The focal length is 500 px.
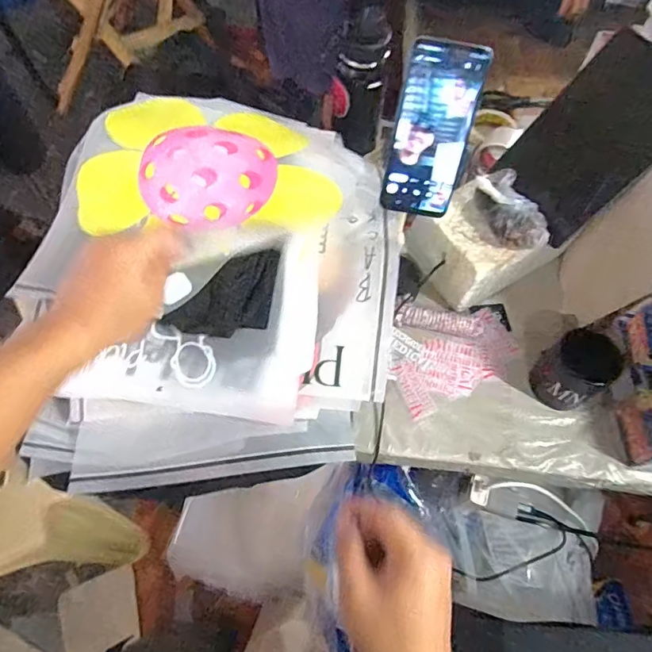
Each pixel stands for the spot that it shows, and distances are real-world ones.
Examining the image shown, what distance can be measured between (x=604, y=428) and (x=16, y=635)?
138.3 centimetres

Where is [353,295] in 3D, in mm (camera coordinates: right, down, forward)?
(30, -33, 546)

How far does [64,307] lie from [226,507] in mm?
1105

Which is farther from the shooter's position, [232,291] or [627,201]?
[627,201]

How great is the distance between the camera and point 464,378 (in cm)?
71.7

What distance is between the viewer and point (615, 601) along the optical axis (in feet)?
4.016

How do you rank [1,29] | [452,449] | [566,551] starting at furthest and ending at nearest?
[1,29] → [566,551] → [452,449]

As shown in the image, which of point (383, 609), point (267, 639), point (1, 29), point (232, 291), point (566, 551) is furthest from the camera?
point (1, 29)

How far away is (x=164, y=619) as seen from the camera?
1.190m

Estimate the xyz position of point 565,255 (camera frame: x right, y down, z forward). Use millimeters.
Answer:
(398, -118, 825)

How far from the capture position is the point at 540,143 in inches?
29.03

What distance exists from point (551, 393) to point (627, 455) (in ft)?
0.424

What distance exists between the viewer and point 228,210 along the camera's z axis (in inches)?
20.77

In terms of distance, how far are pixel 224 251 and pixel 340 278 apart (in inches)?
5.04

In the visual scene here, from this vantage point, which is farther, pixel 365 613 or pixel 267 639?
pixel 267 639

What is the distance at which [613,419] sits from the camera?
0.687 m

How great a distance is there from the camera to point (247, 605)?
122.6cm

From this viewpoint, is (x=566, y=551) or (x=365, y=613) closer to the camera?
(x=365, y=613)

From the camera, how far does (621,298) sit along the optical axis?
68.3cm

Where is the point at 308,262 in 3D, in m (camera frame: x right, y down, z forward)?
(-0.019, -0.067, 0.522)

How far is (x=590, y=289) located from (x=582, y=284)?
24 mm

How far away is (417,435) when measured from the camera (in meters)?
0.668

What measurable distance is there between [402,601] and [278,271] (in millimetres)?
317
